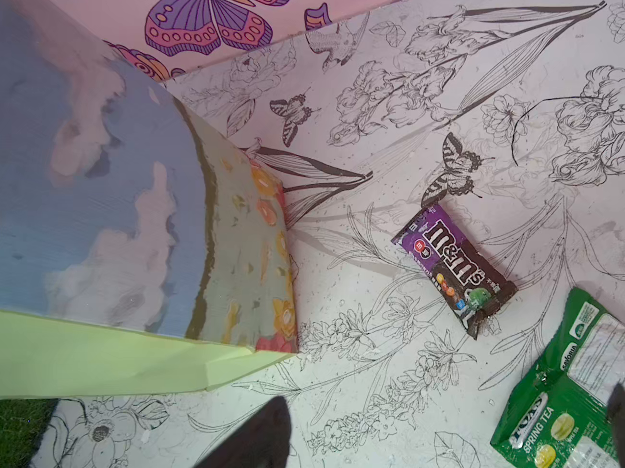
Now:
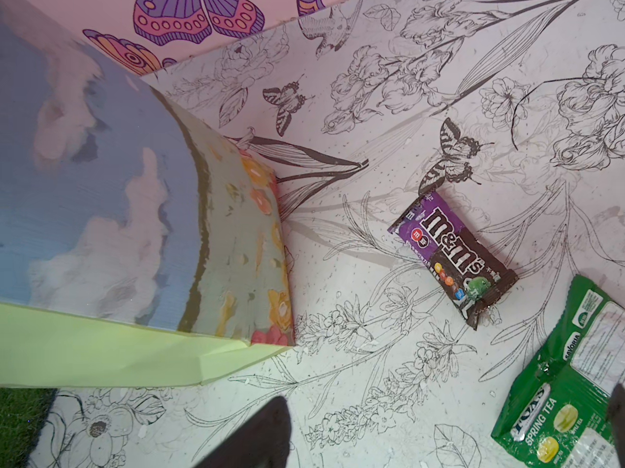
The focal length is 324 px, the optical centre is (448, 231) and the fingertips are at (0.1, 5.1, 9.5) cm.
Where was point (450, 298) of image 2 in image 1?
[451, 307]
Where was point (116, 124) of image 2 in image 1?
[130, 140]
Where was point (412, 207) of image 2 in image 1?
[414, 219]
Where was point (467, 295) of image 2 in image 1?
[468, 305]
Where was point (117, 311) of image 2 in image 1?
[128, 319]
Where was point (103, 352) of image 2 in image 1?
[114, 360]
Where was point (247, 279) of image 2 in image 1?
[252, 288]
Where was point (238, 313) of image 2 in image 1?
[243, 321]
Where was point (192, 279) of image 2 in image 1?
[197, 288]
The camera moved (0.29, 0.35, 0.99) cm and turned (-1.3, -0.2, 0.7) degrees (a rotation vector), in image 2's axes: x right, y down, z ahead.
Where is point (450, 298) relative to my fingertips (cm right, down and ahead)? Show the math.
Same point in image 1: (451, 307)
Lens distortion: small
Without the rotation = (451, 307) rotated by (1.3, 0.2, -0.7) degrees = (453, 299)
Shift in x = 453 - 450 = 3 px, too small to triangulate
Depth by eye ≈ 29.3 cm
Right of the camera ≈ 0.1 cm
Down from the camera ≈ 5.6 cm
From the fingertips = (right, down, depth) - fingertips = (0.1, 5.6, 29.3) - (0.1, 5.1, 9.5) = (0.0, 0.5, 19.8) cm
Would the fingertips close on that exact spot? no
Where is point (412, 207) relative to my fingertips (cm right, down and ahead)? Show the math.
Same point in image 1: (414, 219)
Lens distortion: small
Without the rotation = (414, 219) rotated by (1.3, 0.2, -0.7) degrees = (415, 212)
Shift in y = 212 - 207 = 5 px, too small to triangulate
Depth by eye ≈ 31.6 cm
Right of the camera ≈ -3.6 cm
Down from the camera ≈ -2.2 cm
From the fingertips = (right, down, depth) - fingertips = (-3.6, -2.2, 31.6) - (0.1, 5.1, 9.5) = (-3.7, -7.3, 22.1) cm
Would the fingertips close on that exact spot? no
